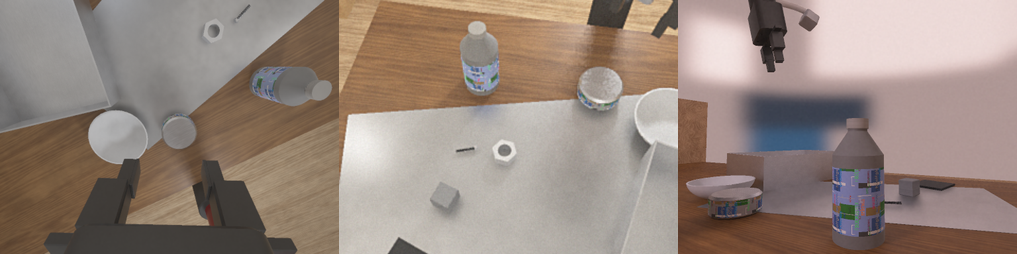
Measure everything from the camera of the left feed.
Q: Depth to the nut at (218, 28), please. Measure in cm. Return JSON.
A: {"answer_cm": 34.5}
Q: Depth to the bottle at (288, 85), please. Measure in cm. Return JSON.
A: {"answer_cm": 28.4}
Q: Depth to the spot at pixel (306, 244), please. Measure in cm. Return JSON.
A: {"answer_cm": 152.4}
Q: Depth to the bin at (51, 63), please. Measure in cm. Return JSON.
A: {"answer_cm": 36.1}
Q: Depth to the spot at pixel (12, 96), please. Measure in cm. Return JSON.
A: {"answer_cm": 38.1}
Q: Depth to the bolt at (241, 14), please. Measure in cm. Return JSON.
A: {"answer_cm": 34.3}
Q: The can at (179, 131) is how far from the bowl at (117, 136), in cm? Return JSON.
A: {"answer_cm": 15.7}
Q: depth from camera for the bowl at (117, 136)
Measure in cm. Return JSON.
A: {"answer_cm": 42.4}
